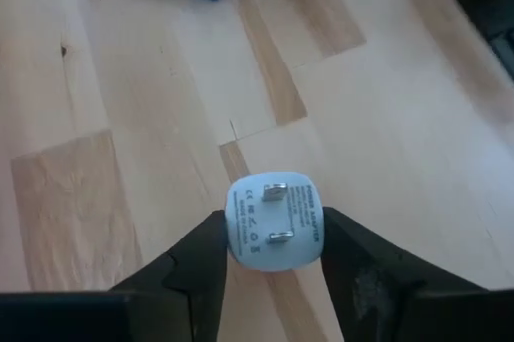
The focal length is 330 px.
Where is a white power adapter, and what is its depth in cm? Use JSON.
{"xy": [274, 211], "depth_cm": 9.9}
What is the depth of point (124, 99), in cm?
15.3
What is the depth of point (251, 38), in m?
0.16
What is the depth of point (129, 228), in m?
0.14
